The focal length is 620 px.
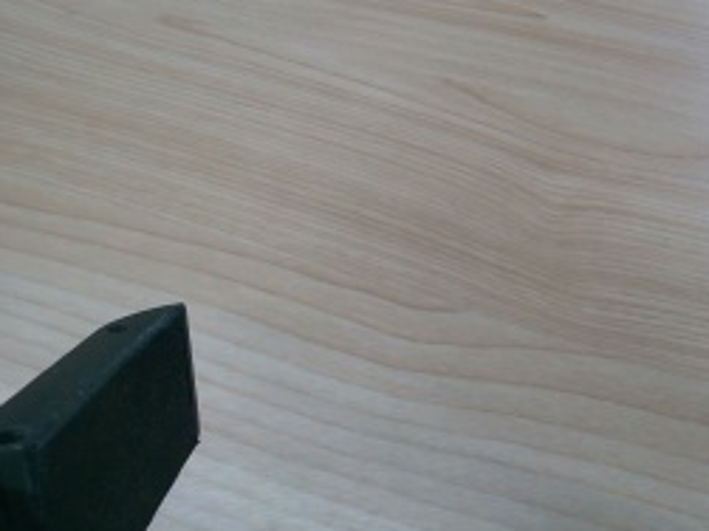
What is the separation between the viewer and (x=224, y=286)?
16.7 cm

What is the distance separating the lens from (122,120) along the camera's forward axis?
0.212 m

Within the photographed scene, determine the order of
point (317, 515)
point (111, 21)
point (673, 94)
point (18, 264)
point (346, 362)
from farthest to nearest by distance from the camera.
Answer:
point (111, 21), point (673, 94), point (18, 264), point (346, 362), point (317, 515)

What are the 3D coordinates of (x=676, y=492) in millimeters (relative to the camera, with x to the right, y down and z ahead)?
(70, 50, 126)

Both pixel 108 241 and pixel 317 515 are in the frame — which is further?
pixel 108 241

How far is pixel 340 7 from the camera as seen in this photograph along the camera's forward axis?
0.254 meters

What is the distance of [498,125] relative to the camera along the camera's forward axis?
0.205 m

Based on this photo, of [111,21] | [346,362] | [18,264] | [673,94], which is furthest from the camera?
[111,21]

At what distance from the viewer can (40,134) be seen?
0.209m

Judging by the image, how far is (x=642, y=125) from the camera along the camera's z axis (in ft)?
0.666

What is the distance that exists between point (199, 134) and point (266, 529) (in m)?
0.129

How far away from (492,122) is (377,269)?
0.074 meters

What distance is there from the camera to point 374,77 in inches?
8.80

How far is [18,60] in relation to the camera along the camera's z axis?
0.771ft

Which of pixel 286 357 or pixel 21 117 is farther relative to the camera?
pixel 21 117

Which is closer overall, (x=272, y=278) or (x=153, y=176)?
(x=272, y=278)

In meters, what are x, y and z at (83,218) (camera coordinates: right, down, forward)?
(-0.077, -0.013, 0.185)

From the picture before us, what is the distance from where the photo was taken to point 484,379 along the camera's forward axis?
146mm

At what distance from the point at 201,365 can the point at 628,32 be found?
20.7cm

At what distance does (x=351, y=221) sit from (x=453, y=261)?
0.032 m

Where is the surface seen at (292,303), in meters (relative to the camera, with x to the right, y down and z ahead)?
(-0.016, 0.010, 0.162)

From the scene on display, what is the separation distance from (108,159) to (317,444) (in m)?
0.118

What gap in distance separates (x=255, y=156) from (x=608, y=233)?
0.111 m
